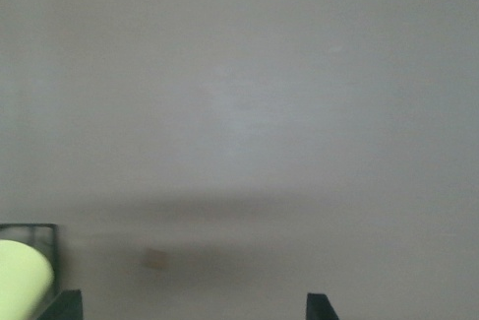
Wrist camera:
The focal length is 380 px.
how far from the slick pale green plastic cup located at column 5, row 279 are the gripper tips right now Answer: Close to 26cm.
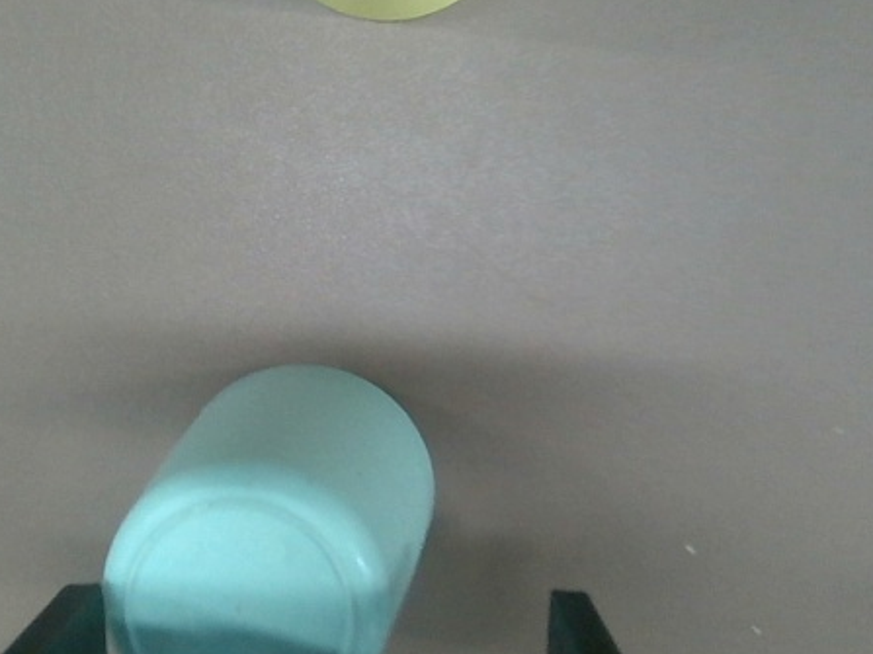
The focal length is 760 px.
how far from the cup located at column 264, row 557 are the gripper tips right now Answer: Close to 4cm.
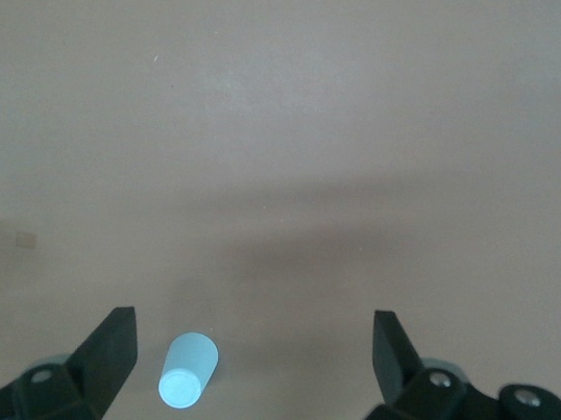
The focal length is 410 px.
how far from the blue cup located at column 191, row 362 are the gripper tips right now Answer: Close to 44cm.
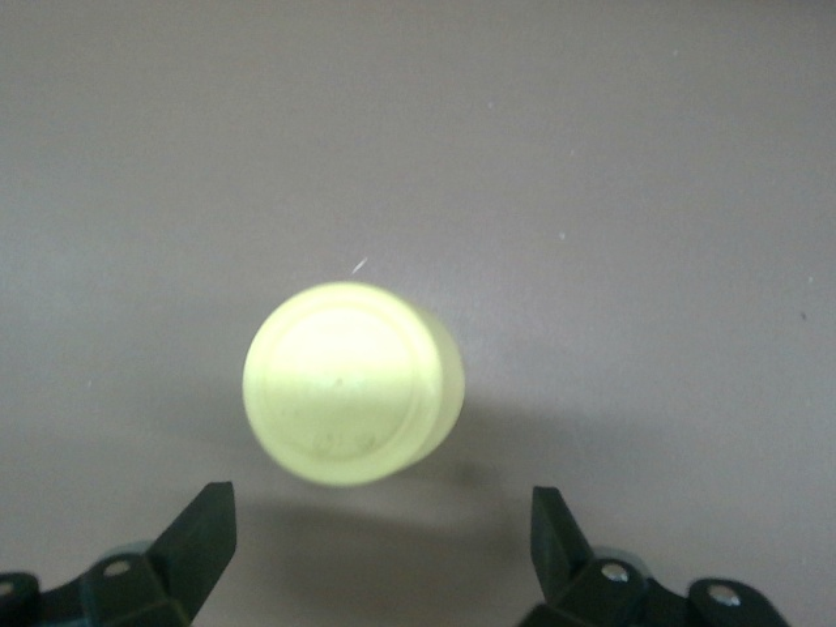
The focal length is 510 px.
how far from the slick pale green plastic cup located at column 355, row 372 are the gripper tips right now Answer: Close to 5cm.
